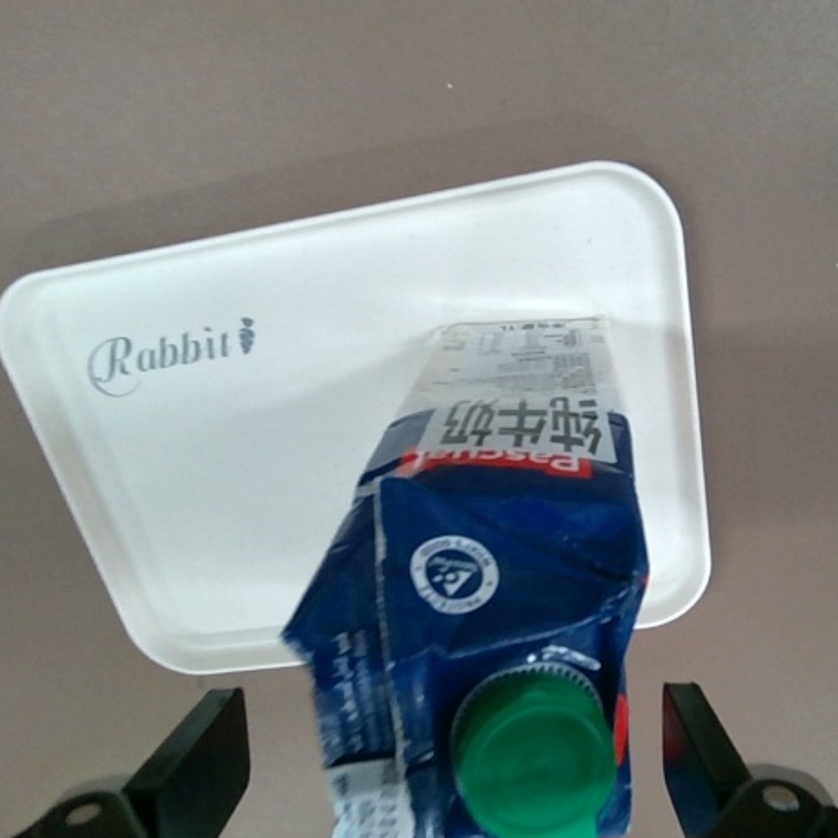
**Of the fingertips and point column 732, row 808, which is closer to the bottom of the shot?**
Point column 732, row 808.

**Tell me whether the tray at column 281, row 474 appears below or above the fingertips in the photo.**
Above.

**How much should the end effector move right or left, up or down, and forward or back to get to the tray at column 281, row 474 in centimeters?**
9.3 centimeters to the left, 2.3 centimeters up, 17.9 centimeters forward.

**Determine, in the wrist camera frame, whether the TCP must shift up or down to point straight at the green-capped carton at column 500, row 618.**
Up.

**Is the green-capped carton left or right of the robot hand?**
Right.

